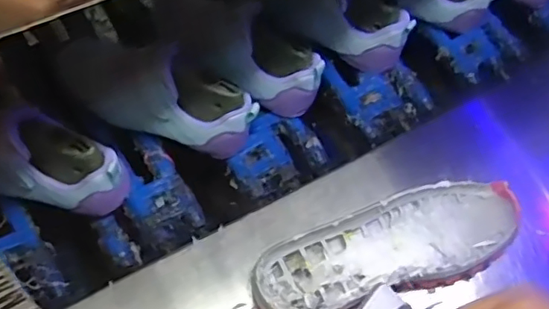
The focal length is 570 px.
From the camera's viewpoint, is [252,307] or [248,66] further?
[248,66]

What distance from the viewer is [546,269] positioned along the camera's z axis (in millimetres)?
508

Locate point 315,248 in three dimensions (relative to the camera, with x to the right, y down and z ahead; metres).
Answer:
(0.036, 0.082, 0.492)

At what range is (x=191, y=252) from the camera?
501mm

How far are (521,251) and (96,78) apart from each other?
1.414 feet

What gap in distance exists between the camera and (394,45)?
61.3 cm

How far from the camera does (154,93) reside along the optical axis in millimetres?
548

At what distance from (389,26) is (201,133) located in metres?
0.221

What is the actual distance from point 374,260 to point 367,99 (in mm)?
210

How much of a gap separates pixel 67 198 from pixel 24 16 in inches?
5.87

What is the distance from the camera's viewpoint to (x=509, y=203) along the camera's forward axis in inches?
20.04

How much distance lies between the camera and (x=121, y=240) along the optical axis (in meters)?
0.542

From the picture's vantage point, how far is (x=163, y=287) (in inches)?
18.98

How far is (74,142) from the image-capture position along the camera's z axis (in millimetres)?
493

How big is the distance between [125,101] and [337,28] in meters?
0.229

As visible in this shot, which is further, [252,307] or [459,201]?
[459,201]

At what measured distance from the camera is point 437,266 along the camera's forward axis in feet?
1.592

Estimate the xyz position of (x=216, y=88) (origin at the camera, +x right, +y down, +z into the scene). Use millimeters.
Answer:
(-51, -57, 537)

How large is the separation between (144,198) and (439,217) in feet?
0.914

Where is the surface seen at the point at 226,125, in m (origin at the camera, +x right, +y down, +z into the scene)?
(-0.044, -0.024, 0.546)
